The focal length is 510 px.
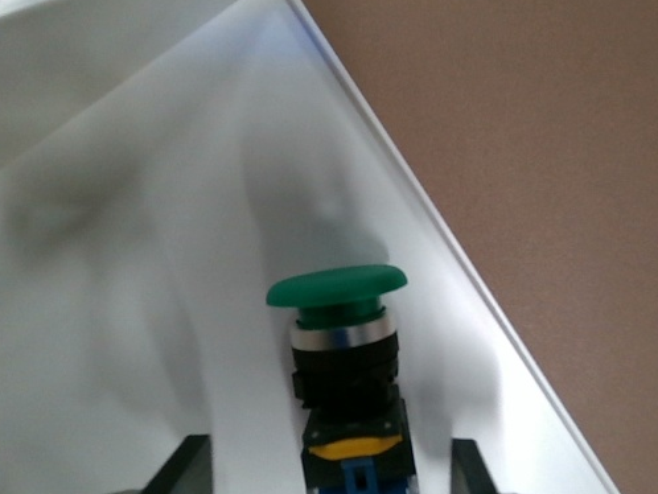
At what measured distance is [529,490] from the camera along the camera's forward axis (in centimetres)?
15.7

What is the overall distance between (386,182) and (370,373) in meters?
0.06

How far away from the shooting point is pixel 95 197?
16.6cm

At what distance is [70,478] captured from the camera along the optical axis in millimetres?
172

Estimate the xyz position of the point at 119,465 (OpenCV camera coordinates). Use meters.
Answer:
(-0.069, 0.073, 0.171)

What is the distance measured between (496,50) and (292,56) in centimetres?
11.3

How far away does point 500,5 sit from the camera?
22.3 centimetres

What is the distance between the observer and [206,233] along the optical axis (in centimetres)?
16.4

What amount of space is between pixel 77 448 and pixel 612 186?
236 millimetres

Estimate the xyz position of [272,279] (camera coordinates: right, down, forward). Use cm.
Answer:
(-1.7, 1.0, 16.2)

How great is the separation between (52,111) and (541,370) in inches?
8.49

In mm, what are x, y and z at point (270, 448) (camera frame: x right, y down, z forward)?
(-19, 66, 166)

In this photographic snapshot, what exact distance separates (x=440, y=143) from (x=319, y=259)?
0.329ft

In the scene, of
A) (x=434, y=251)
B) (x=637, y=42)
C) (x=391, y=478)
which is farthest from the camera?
(x=637, y=42)

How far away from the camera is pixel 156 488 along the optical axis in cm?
12.4

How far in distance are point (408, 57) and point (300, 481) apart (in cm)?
17.9

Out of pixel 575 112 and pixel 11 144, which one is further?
pixel 575 112

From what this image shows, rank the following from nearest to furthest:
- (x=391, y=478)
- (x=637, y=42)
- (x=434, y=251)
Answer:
(x=391, y=478) → (x=434, y=251) → (x=637, y=42)

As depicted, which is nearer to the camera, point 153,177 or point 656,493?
point 153,177

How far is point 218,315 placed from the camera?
0.17 m

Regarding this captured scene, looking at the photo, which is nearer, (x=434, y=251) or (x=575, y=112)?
(x=434, y=251)

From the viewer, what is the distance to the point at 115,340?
0.17m

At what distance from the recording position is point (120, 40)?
0.467 ft
